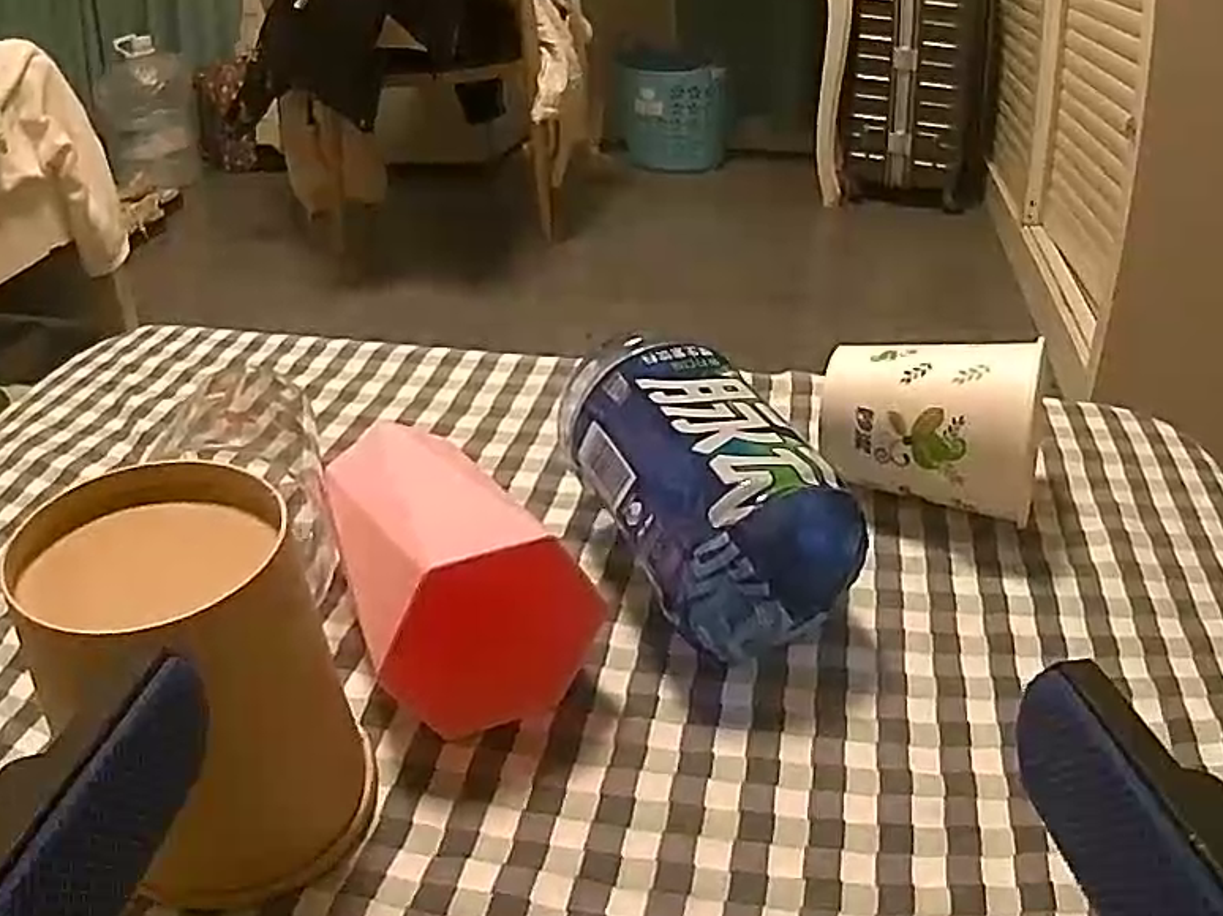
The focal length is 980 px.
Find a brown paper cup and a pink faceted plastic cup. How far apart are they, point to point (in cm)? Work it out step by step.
Brown paper cup: pixel (280, 803), depth ≈ 20.6 cm
Pink faceted plastic cup: pixel (481, 616), depth ≈ 25.1 cm
Offset in the image plane ≈ 5.8 cm
Depth offset = 25.1 − 20.6 = 4.5 cm
Distance = √(offset in the image plane² + depth offset²) = √(5.8² + 4.5²) = 7.3 cm
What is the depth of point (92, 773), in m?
0.078
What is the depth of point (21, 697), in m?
0.264
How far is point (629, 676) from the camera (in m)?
0.289
